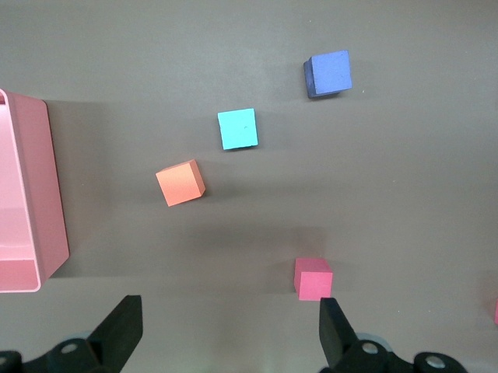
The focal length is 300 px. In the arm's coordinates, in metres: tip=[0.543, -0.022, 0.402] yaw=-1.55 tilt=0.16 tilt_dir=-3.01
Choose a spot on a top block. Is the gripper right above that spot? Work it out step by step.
Top block: pixel (327, 71)
Where the gripper would land: (241, 170)
Offset right in the image ≈ 0.140 m
Offset up in the image ≈ 0.163 m
Image right, in the arm's axes = (cos(yaw), sin(yaw)) = (cos(-1.55), sin(-1.55)) = (0.021, -1.000)
Image up, in the arm's axes = (-sin(yaw), cos(yaw)) = (1.000, 0.021)
Move = offset right * image right + offset up * image up = 0.140 * (0.021, -1.000) + 0.163 * (1.000, 0.021) = (0.166, -0.137) m
Goal = tip + move = (0.543, -0.022) + (0.166, -0.137) = (0.709, -0.159) m
Length of the move = sqrt(0.166^2 + (-0.137)^2) = 0.215 m
Lined up (within 0.02 m)? 0.215 >= 0.02, so no
